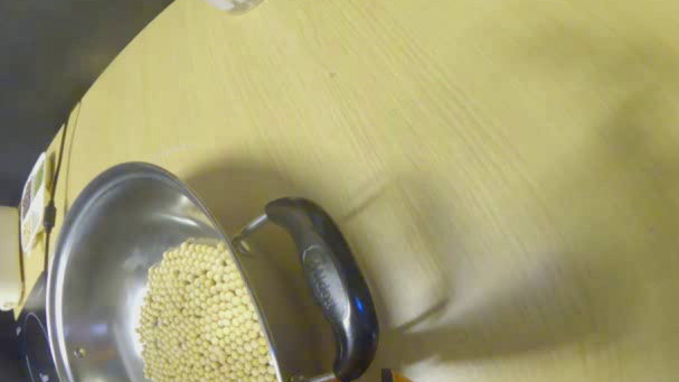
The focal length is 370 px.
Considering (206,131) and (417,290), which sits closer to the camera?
(417,290)

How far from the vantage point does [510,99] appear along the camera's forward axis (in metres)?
0.17

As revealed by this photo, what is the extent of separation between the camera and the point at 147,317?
0.26 meters

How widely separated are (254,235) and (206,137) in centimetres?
11.3

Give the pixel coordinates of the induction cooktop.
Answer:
(36, 371)

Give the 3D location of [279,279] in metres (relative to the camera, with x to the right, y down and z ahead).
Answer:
(-0.036, 0.058, 0.203)

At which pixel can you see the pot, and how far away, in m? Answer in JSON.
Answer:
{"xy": [112, 270], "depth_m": 0.259}

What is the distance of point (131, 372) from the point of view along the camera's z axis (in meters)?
0.25

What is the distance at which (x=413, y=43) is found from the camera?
211mm

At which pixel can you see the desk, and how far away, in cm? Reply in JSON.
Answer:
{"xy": [537, 158], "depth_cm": 16.1}

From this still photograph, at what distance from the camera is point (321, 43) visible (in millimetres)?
246

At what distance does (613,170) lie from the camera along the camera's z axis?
140mm

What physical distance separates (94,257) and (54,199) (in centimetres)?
32.1

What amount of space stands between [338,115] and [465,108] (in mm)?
78

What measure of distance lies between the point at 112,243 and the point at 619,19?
41.6cm

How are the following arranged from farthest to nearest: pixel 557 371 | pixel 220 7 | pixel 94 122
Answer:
pixel 94 122
pixel 220 7
pixel 557 371

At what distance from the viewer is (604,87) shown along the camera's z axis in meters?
0.15

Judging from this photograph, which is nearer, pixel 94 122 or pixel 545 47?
pixel 545 47

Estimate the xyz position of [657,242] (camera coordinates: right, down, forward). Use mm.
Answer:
(153, 22, 121)

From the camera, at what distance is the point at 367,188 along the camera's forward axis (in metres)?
0.20
